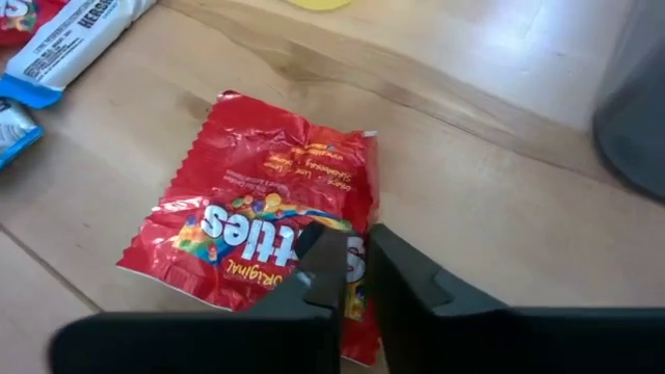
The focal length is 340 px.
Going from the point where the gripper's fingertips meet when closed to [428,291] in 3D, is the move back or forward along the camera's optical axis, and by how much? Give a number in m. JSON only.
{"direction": "back", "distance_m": 0.045}

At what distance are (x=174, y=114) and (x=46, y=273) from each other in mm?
72

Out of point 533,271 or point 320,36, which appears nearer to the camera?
point 533,271

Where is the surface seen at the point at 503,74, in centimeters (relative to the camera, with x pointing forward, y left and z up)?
(12.8, -6.6, 4.2)

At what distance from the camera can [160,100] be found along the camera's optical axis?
0.458ft

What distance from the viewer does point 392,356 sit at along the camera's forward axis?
7.9cm

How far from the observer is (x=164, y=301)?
11.0 centimetres

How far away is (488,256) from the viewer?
106 mm

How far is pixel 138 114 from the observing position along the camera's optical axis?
138 mm

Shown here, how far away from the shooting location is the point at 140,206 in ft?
0.41

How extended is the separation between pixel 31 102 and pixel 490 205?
0.18 meters

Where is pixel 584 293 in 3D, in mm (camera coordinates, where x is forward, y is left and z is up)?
(99, -75, -32)

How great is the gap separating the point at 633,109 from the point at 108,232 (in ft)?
0.58

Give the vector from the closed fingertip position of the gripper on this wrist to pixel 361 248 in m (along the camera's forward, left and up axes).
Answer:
(-0.006, 0.001, -0.001)

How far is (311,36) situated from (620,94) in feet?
0.37

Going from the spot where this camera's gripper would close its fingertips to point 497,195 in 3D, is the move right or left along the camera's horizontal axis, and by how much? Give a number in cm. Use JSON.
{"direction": "right", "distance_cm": 4.5}

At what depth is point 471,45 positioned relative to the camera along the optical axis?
134 mm

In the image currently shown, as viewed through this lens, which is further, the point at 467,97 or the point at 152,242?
the point at 467,97

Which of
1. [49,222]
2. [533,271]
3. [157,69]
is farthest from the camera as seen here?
[157,69]

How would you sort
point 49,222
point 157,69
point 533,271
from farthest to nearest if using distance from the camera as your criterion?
1. point 157,69
2. point 49,222
3. point 533,271

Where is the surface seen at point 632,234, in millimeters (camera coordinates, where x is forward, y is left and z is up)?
(104, -94, -15)

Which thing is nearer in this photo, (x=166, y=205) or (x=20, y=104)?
(x=166, y=205)

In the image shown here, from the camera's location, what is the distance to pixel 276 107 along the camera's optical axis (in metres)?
0.12

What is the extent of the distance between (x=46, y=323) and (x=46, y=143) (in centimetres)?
7.2

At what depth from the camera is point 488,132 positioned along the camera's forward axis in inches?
4.74

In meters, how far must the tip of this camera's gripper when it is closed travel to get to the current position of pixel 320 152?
0.03

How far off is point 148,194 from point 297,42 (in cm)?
8.6
